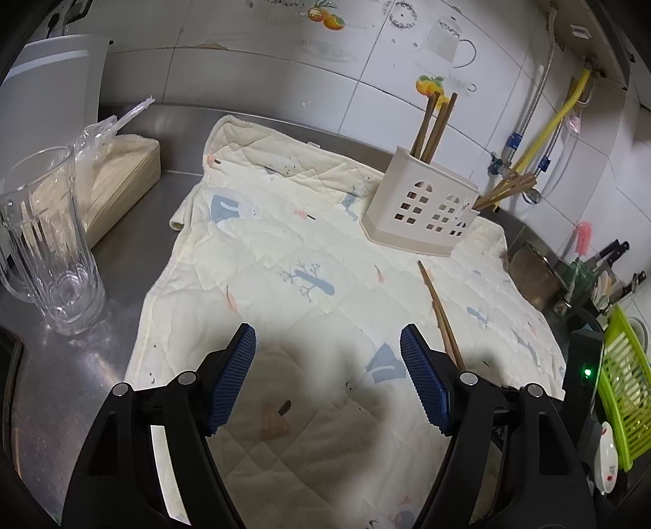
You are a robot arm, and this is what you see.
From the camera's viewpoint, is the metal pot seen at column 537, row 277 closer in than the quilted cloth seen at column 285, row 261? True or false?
False.
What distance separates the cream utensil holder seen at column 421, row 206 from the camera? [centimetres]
Approx. 34.5 cm.
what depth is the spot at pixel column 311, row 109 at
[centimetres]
Approx. 37.2 cm.
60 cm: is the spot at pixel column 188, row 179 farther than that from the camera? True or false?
False.
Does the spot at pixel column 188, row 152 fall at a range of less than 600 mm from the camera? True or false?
True.
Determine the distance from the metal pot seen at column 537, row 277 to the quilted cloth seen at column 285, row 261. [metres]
Approx. 0.533 m.
